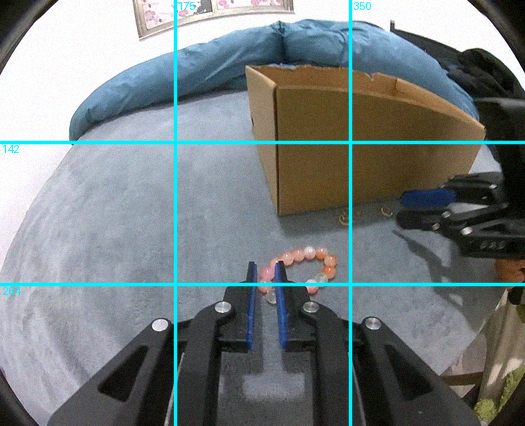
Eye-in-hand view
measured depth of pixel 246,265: 14.8 centimetres
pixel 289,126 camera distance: 11.7 centimetres
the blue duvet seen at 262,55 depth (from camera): 46.8 centimetres
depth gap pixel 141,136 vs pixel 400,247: 20.1 centimetres
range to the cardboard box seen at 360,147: 13.1 centimetres
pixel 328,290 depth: 13.1 centimetres
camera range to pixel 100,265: 14.2 centimetres
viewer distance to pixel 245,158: 25.1 centimetres
